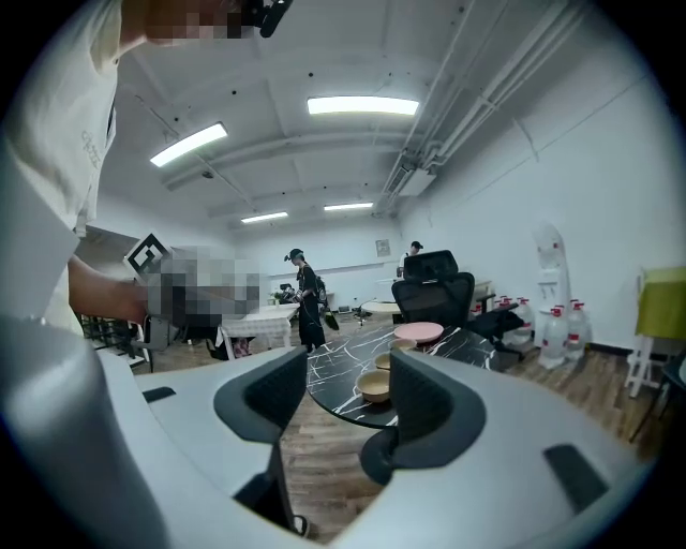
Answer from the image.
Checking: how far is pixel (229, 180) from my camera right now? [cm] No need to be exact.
289 centimetres from the camera.

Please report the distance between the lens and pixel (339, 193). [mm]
That's 4175 millimetres.

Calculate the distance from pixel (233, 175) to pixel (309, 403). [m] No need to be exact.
Around 4.16 metres.

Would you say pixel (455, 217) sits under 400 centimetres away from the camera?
Yep

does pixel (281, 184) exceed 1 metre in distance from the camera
Yep

